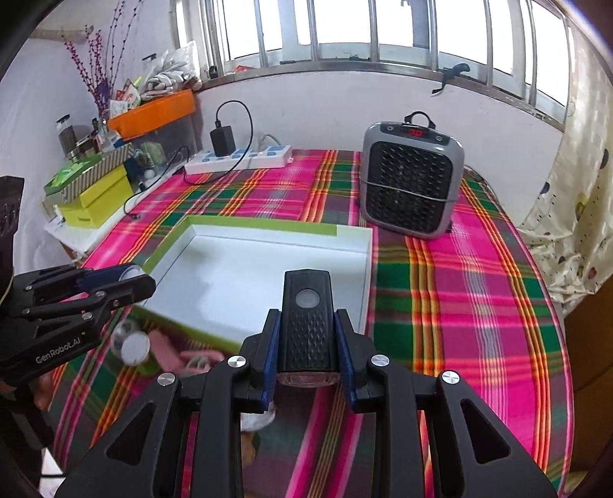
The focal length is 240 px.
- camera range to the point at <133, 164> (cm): 52.5
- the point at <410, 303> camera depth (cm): 20.8
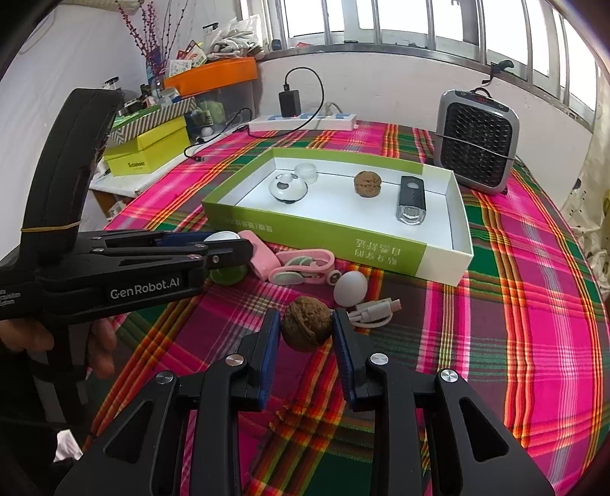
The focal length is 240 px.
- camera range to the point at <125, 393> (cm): 11.4
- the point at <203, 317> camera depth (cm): 16.3
